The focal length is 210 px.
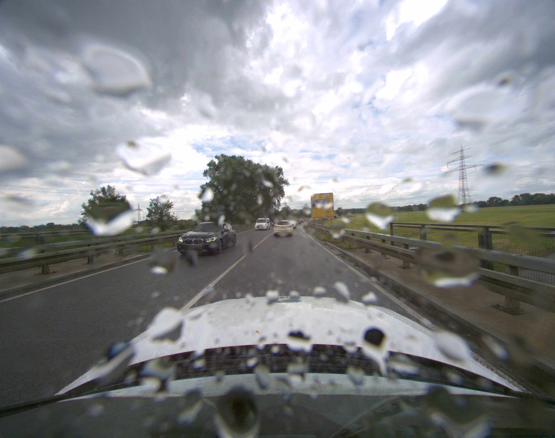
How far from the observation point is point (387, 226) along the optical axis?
65415 mm

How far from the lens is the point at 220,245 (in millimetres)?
9908

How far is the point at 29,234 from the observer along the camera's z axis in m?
6.30

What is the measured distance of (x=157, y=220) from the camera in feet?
139

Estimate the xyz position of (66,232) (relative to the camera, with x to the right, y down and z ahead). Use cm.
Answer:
(-772, 51, 744)

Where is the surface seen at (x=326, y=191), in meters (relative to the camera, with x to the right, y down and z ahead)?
(8.44, -4.92, 38.64)

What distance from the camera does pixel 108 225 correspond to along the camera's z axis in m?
29.6

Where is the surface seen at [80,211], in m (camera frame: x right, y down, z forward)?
(-28.13, -0.85, 29.08)

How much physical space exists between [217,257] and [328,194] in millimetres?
32176

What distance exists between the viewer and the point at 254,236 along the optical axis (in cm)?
1921

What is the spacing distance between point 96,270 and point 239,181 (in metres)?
65.2

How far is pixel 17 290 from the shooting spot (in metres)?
4.60

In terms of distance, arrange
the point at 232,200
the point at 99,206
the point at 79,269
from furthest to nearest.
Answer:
the point at 232,200
the point at 99,206
the point at 79,269

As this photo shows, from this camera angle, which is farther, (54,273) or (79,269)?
(79,269)

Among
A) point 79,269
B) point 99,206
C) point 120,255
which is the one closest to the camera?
point 79,269

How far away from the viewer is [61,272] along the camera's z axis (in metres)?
6.04

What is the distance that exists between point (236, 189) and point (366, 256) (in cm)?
7222

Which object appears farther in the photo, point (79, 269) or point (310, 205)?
point (310, 205)

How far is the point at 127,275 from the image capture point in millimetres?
5728

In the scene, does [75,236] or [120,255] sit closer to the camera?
[75,236]

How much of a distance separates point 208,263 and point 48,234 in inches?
206

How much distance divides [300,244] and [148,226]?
41900mm

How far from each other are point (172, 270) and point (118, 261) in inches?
118
